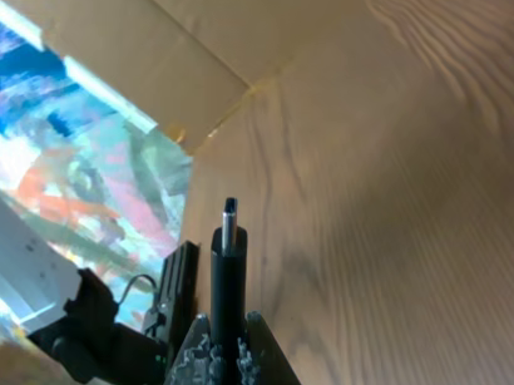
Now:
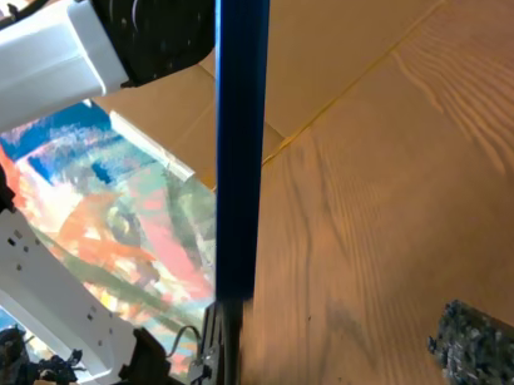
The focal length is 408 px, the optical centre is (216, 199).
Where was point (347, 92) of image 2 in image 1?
[314, 36]
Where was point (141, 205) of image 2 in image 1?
[102, 159]
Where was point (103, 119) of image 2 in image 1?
[57, 66]
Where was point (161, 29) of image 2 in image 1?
moved
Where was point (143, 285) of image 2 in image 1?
[108, 243]
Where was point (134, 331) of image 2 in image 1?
[79, 271]
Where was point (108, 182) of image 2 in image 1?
[67, 135]
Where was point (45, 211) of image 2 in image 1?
[1, 166]
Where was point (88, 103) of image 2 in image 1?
[39, 46]
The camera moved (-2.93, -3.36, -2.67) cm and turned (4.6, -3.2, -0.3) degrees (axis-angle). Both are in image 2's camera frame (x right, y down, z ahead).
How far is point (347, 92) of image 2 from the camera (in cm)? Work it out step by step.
In image 1: (314, 36)
Lens distortion: small
Without the rotation = (314, 36) rotated by (-4.6, 3.2, 0.3) degrees = (336, 71)
Disparity in y = 71 - 92 = -21 px
Pixels from centre = 71 - 199 = -128 px
Depth = (focal length * move down - pixels from centre * move ahead) / disparity = (408 * (-3.36) - (-128) * (-2.67)) / (-21) = (-1370.88 - 341.76) / (-21) = -1712.64 / (-21) = 81.6 cm
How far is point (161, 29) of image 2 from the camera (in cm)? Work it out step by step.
In image 1: it moved, so can't triangulate
Estimated depth: about 21.8 cm
